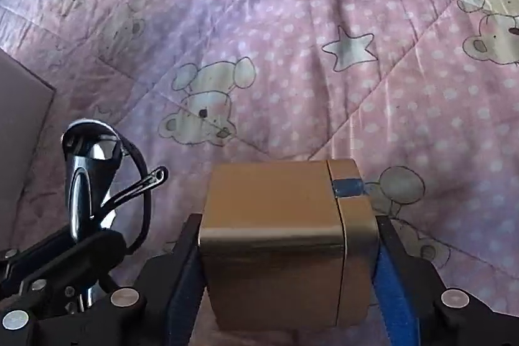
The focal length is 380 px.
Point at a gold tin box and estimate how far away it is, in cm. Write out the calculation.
Pixel: (285, 241)
Endpoints: (198, 247), (379, 244)
Span in the image = sqrt((379 - 198)^2 + (247 - 244)^2) = 181 px
Real span ≈ 5.1 cm
Distance from the camera = focal length * real span / span in the image = 380 * 5.1 / 181 = 10.7 cm
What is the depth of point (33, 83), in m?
0.26
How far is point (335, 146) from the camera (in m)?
0.18
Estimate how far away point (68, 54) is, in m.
0.30
